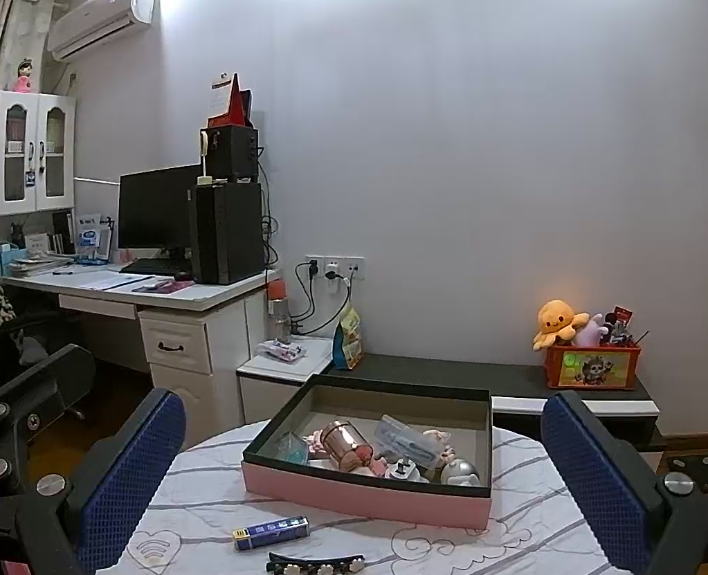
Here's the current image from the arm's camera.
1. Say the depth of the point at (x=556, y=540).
338 mm
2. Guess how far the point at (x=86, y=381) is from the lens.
126 mm
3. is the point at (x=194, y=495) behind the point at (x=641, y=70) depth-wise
nope
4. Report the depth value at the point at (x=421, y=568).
331 mm
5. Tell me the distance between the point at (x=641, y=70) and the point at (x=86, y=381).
1750 mm
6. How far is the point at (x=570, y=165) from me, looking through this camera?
1321 mm
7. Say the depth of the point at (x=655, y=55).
1118 mm
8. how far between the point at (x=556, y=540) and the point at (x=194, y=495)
395 mm
